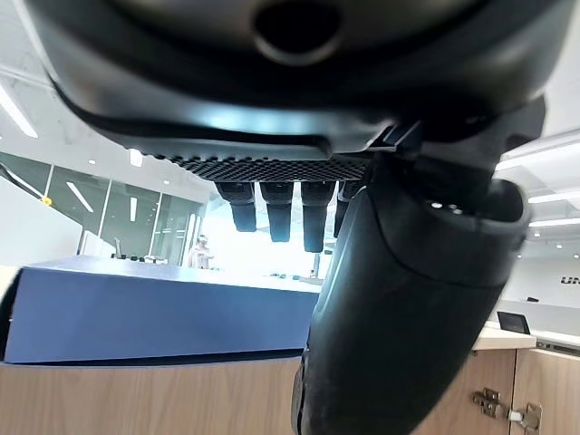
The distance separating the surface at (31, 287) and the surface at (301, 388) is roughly 10 cm.
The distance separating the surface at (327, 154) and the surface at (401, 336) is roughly 5 cm.
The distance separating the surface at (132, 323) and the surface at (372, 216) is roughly 10 cm.
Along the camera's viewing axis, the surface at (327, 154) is 7 cm out.
